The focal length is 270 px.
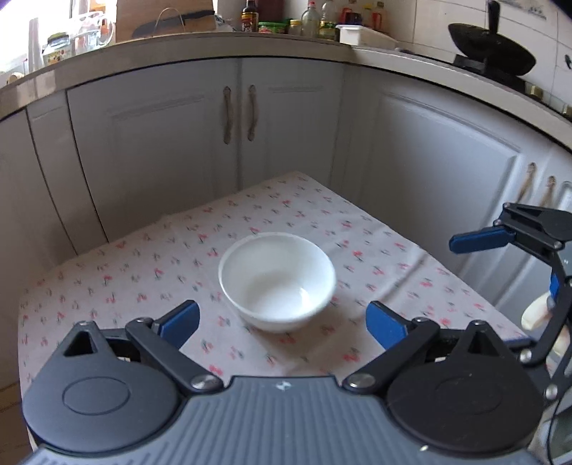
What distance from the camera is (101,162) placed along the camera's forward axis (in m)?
0.434

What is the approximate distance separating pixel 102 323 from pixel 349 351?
277 mm

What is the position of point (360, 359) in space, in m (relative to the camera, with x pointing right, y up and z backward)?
(0.076, -0.119, -0.241)

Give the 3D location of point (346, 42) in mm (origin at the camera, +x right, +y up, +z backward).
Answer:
(211, 672, -702)

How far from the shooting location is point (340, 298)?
30.0cm

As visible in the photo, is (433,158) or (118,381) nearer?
(118,381)

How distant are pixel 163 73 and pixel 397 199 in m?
0.729

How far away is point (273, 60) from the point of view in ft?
1.795

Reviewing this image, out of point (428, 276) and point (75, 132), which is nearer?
point (428, 276)

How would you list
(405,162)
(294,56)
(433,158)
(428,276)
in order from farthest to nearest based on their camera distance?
(405,162) > (433,158) > (294,56) > (428,276)

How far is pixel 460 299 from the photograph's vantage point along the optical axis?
295mm

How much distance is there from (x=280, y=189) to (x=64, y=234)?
19.12 inches

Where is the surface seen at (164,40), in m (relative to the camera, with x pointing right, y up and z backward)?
(-0.213, 0.358, -0.340)

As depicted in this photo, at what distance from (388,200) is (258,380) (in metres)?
0.843

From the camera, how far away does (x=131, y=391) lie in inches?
1.86

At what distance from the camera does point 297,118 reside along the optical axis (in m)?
0.711

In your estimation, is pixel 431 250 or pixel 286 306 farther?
pixel 431 250

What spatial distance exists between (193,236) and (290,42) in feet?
1.624

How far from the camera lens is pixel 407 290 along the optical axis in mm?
308

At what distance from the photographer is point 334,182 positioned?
965mm

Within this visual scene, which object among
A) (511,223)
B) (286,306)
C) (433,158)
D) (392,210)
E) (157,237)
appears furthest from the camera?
(392,210)

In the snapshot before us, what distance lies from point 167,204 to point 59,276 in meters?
0.347

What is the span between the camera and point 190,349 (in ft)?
0.789
